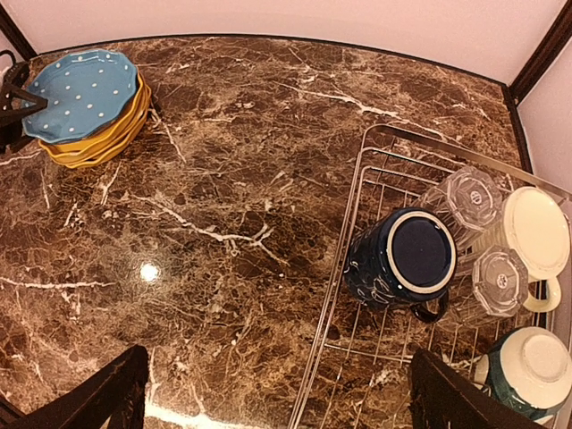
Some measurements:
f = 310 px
Where along the depth axis is the cream mug @ [534, 234], counting from the camera (mm)? A rough figure will do. 230 mm
The dish rack @ [357, 192] vs the dark blue cup @ [400, 259]: is the first one nearer the camera? no
More than 600 mm between the camera and pixel [54, 247]? no
